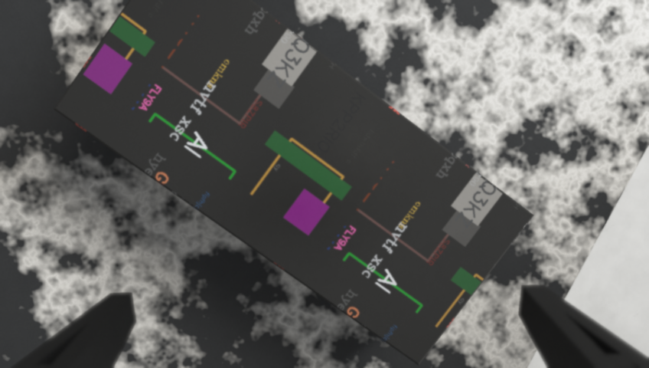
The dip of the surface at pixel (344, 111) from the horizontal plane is 0°.
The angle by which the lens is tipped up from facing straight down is 7°.
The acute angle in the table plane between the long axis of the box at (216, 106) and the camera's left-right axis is 36°.
